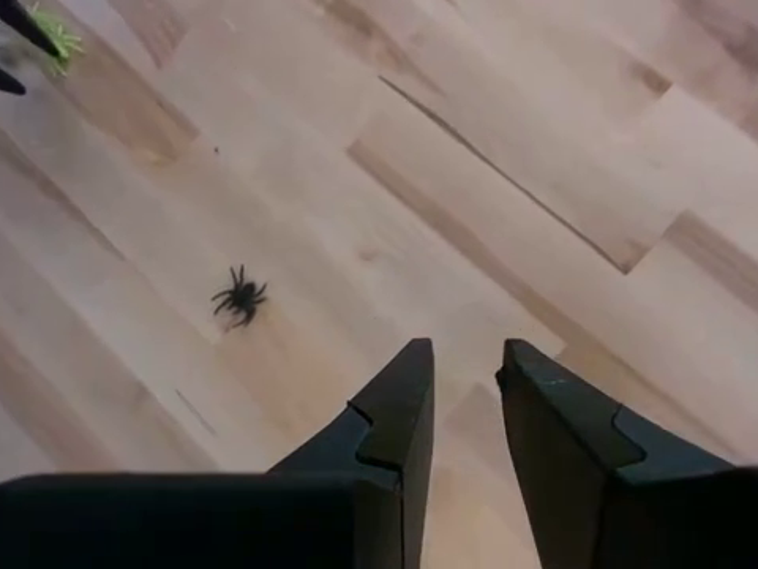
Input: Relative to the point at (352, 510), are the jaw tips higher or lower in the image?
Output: higher
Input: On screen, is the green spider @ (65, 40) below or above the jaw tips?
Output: above
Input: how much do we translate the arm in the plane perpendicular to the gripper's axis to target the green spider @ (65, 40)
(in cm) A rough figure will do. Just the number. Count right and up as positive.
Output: -24, +9
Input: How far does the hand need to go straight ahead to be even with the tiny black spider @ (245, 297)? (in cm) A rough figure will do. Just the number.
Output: 17
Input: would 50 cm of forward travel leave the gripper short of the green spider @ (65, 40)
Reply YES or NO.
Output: NO
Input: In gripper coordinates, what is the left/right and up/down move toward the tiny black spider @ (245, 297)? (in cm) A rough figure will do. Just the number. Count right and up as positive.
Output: -11, -5
